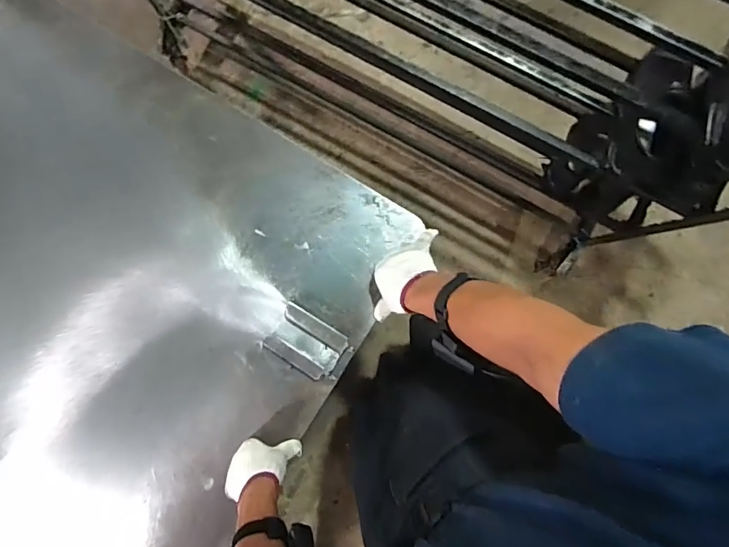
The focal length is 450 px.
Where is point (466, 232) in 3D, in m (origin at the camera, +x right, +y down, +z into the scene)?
(0.328, -0.134, 1.500)

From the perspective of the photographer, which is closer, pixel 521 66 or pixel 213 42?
pixel 521 66

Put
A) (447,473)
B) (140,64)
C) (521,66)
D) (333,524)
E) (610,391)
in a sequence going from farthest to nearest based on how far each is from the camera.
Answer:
(333,524)
(521,66)
(140,64)
(447,473)
(610,391)

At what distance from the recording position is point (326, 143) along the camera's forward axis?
149.3cm

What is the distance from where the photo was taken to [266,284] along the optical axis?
759mm

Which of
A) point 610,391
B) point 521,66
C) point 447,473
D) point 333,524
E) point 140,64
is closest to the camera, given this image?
point 610,391

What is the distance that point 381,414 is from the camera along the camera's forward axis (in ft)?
2.624

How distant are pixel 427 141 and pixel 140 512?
1.288 metres

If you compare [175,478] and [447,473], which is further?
[175,478]

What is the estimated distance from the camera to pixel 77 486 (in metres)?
0.763

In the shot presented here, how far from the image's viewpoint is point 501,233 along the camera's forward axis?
1.485 metres

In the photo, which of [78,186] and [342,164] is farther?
[342,164]

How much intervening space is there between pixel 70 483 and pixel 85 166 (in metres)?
0.686

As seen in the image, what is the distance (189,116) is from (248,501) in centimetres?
62.1

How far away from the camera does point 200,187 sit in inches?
29.79

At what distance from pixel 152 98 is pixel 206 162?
161 millimetres

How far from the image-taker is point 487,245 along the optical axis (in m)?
1.492

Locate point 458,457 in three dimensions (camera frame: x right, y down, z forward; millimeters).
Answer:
(100, 201, 499)

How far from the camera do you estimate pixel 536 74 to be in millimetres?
936

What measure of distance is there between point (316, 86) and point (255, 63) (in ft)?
0.761

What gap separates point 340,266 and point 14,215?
78.1 cm

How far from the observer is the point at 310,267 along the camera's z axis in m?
0.765

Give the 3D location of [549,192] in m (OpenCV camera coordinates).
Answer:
(0.445, -0.197, 1.134)
